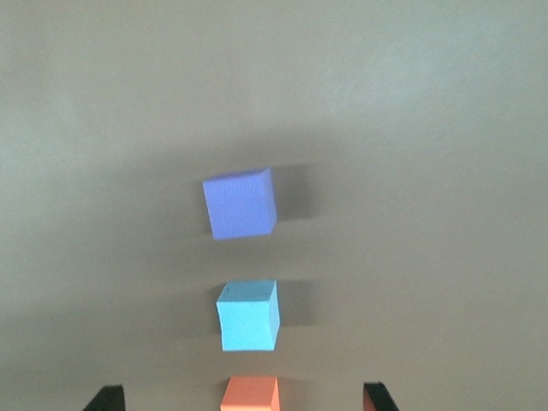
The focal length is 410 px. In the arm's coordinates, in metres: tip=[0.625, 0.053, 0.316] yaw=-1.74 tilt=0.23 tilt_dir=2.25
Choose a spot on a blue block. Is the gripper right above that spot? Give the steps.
Blue block: pixel (240, 197)
Spot straight below the gripper: (301, 216)
Error right in the image: about -0.058 m
Error up in the image: about 0.032 m
Image right, in the arm's axes = (cos(yaw), sin(yaw)) = (cos(-1.74), sin(-1.74)) = (-0.168, -0.986)
Image up, in the arm's axes = (-sin(yaw), cos(yaw)) = (0.986, -0.168)
Move = error right * image right + error up * image up = -0.058 * (-0.168, -0.986) + 0.032 * (0.986, -0.168) = (0.041, 0.052) m
New position = tip + move = (0.625, 0.053) + (0.041, 0.052) = (0.666, 0.105) m
Length of the move = sqrt(0.041^2 + 0.052^2) = 0.066 m
Lined up (within 0.02 m)? 0.066 >= 0.02, so no
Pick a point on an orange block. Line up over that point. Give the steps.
Orange block: pixel (251, 403)
Spot straight below the gripper: (301, 216)
Error right in the image: about -0.056 m
Error up in the image: about -0.223 m
Image right, in the arm's axes = (cos(yaw), sin(yaw)) = (cos(-1.74), sin(-1.74)) = (-0.168, -0.986)
Image up, in the arm's axes = (-sin(yaw), cos(yaw)) = (0.986, -0.168)
Move = error right * image right + error up * image up = -0.056 * (-0.168, -0.986) + (-0.223) * (0.986, -0.168) = (-0.210, 0.093) m
New position = tip + move = (0.625, 0.053) + (-0.210, 0.093) = (0.415, 0.146) m
Length of the move = sqrt((-0.210)^2 + 0.093^2) = 0.230 m
Lined up before the move (within 0.02 m)? 0.230 >= 0.02, so no
